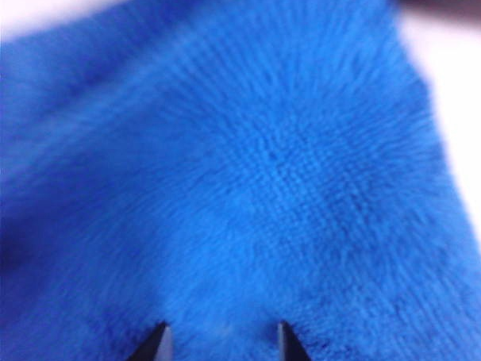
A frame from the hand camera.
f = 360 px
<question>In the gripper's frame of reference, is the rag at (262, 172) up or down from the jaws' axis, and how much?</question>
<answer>25mm up</answer>
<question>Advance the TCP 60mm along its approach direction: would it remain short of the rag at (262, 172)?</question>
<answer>nope</answer>
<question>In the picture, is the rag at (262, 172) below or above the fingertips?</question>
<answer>above</answer>
